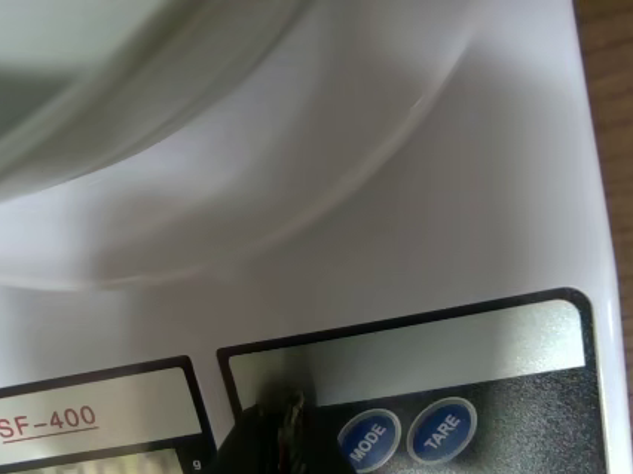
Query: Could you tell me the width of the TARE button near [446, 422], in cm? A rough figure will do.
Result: 1 cm
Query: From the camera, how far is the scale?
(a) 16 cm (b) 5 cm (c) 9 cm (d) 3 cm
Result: (c) 9 cm
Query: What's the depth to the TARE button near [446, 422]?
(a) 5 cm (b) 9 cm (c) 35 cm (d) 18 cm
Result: (b) 9 cm
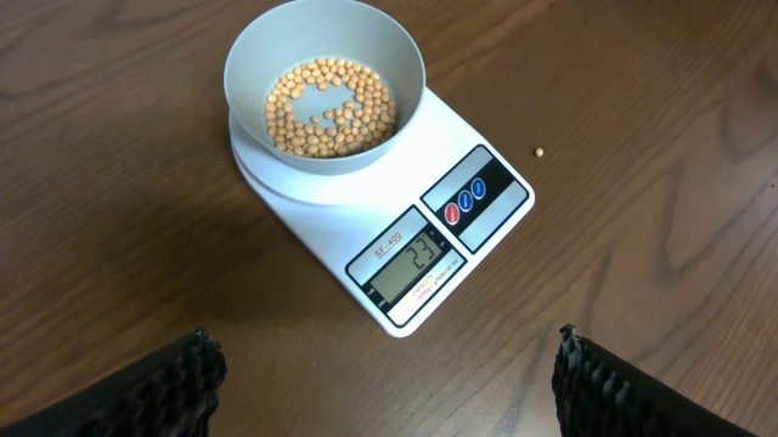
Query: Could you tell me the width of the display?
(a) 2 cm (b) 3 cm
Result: (a) 2 cm
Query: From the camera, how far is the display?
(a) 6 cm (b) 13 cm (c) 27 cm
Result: (c) 27 cm
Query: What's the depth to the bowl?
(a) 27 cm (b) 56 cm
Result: (a) 27 cm
